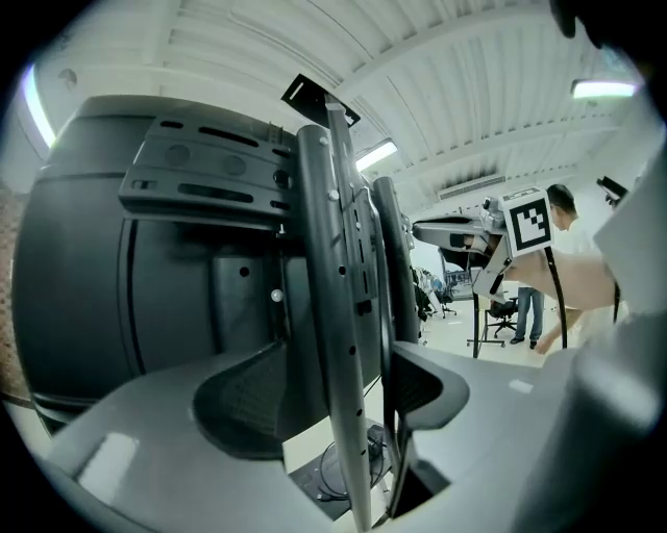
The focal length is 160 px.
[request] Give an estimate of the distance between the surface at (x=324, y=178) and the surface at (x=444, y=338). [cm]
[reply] 316.3 cm
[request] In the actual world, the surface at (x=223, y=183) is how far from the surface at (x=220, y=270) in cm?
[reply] 10.9 cm
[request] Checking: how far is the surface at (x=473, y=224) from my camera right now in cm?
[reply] 17.3 cm
